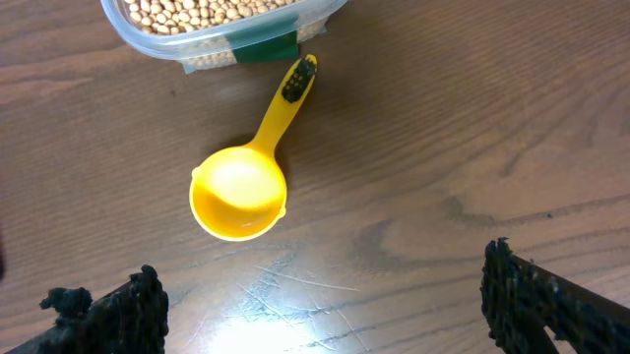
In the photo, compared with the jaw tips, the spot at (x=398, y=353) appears lower.
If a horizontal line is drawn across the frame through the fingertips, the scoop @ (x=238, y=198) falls above it.
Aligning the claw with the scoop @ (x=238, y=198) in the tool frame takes 53mm to the left and 38mm down.
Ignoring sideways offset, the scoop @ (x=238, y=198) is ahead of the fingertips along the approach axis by 129mm.
